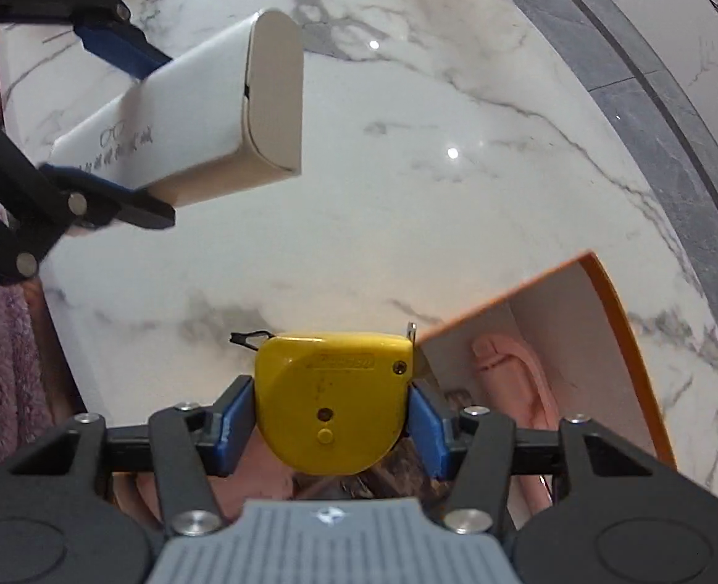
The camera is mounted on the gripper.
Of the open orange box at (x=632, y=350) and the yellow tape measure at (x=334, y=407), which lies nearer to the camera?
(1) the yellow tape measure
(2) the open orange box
(1)
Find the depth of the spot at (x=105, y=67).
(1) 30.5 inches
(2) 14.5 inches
(2)
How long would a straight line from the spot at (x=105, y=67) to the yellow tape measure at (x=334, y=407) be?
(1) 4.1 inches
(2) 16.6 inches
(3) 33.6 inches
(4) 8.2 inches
(2)
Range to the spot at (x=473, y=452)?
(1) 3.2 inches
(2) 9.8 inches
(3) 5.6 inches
(1)
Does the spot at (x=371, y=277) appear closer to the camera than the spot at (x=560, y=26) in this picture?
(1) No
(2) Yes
(2)
